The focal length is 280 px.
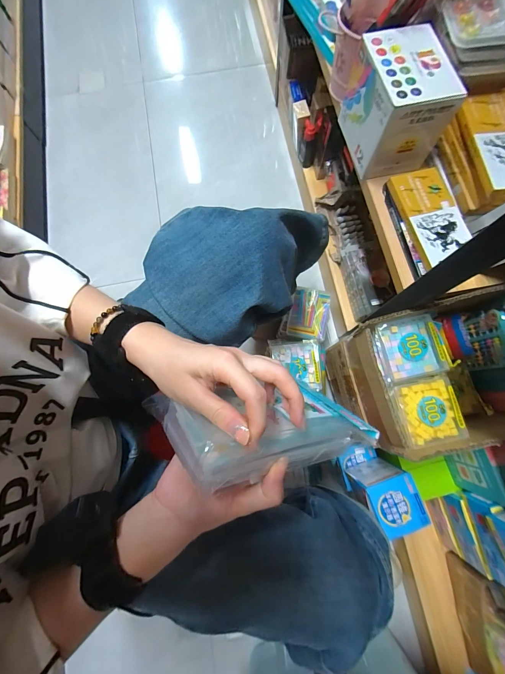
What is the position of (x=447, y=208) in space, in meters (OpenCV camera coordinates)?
(0.324, -0.213, 0.455)

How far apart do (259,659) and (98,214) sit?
1279mm

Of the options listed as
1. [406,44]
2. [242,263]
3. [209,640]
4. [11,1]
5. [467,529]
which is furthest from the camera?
[11,1]

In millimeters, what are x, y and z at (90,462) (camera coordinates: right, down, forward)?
(-175, 136, 315)

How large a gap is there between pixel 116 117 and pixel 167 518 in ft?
3.909

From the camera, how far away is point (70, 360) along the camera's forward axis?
273mm

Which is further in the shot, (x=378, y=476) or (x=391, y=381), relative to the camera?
(x=378, y=476)

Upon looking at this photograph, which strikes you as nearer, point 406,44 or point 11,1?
point 406,44

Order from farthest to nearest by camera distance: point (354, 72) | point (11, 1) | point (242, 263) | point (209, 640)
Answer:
point (11, 1), point (209, 640), point (354, 72), point (242, 263)

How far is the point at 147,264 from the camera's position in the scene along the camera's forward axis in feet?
1.205

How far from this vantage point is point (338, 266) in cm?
76.0

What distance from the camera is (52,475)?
286mm

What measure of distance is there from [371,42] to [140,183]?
2.506ft

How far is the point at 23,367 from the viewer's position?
23.7 centimetres

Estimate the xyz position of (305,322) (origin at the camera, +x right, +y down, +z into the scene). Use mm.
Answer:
(121, -36, 638)

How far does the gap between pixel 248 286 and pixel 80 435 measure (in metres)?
0.251

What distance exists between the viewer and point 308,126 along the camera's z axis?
73.4 cm

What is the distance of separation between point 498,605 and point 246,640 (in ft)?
1.781

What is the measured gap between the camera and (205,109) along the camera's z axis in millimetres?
990

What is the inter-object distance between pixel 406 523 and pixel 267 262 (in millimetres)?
483

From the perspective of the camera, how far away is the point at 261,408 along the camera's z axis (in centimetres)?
20.3

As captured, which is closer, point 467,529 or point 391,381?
point 391,381

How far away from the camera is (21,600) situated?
0.782ft
